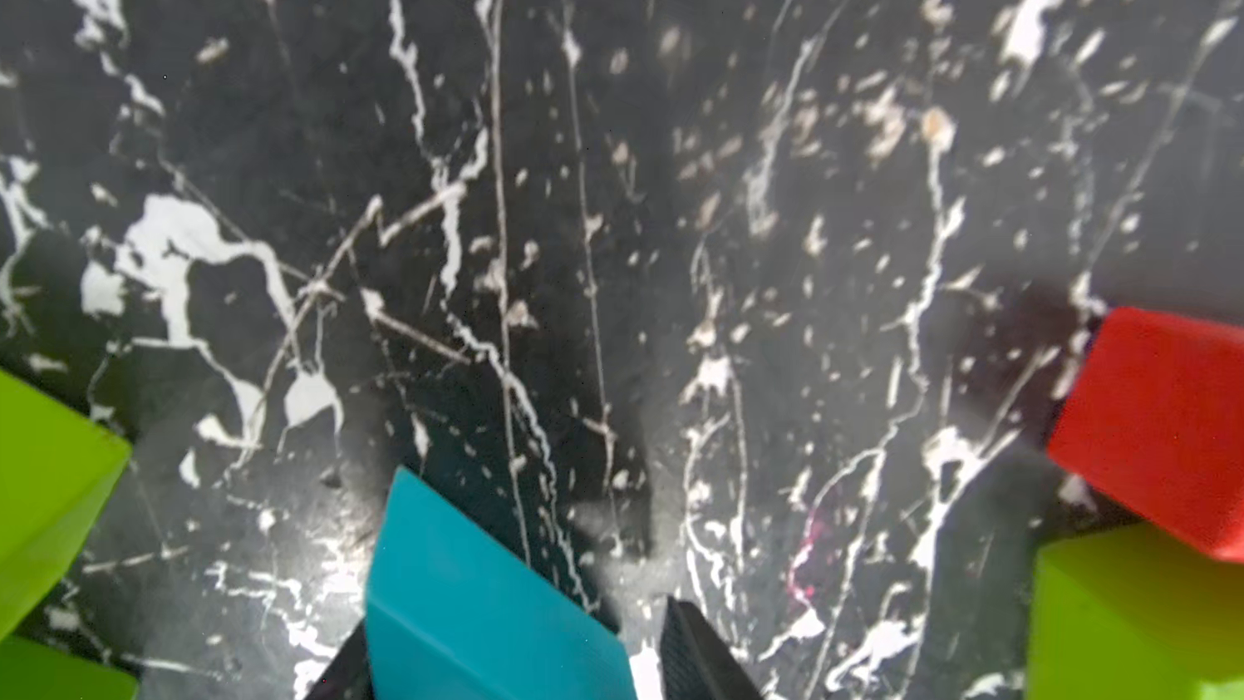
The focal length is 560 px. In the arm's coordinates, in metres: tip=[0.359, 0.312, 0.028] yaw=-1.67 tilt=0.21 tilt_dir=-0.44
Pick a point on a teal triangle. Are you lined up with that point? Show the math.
Teal triangle: at (497, 672)
Spot straight below the gripper: (546, 629)
Gap right in the image: about -0.008 m
Gap up in the image: about 0.009 m (as if seen from straight overhead; perspective puts the point's pixel below the landing spot)
Image right, in the arm's axes = (cos(yaw), sin(yaw)) = (cos(-1.67), sin(-1.67)) = (-0.099, -0.995)
Image up, in the arm's axes = (-sin(yaw), cos(yaw)) = (0.995, -0.099)
Move = gap right * image right + gap up * image up = -0.008 * (-0.099, -0.995) + 0.009 * (0.995, -0.099) = (0.010, 0.007) m
Goal = tip + move = (0.359, 0.312) + (0.010, 0.007) = (0.369, 0.319) m
Length of the move = sqrt(0.010^2 + 0.007^2) = 0.012 m
Lined up (within 0.02 m)? 0.012 < 0.02, so yes
